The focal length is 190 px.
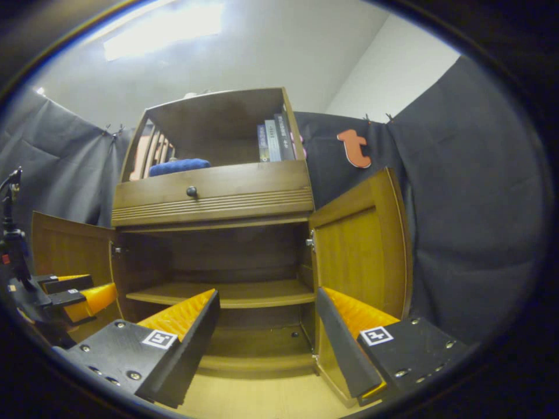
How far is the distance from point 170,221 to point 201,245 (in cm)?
40.1

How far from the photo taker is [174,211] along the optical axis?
1.292 ft

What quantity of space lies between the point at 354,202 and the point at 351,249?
0.078 metres

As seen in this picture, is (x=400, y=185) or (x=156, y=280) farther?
(x=400, y=185)

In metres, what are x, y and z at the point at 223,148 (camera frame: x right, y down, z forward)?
(-0.290, -0.369, 0.911)

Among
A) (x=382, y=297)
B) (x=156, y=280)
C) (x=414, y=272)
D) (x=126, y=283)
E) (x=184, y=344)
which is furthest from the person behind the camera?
(x=414, y=272)

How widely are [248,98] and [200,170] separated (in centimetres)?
45.2

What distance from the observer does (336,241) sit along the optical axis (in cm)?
30.6

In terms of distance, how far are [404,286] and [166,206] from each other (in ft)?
1.584

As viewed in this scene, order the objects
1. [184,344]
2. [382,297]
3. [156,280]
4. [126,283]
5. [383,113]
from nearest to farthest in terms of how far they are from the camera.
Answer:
[184,344] → [382,297] → [126,283] → [156,280] → [383,113]

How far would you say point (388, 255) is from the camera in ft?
0.550

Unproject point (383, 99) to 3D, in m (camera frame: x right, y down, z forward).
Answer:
(0.925, -1.083, 1.173)

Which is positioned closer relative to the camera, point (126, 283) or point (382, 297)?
point (382, 297)

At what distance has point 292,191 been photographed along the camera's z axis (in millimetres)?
440

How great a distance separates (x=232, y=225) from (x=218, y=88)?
219.5 cm

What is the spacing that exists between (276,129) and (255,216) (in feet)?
1.358

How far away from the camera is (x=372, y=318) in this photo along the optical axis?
0.089 m

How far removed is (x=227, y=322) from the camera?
0.714m

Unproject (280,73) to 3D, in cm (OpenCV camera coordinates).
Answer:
(4.8, -181.0, 164.1)

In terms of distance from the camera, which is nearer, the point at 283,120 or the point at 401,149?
the point at 283,120

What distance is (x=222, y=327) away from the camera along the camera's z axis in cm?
70.1

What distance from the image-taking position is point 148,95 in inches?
52.24

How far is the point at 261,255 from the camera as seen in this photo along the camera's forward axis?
766 millimetres
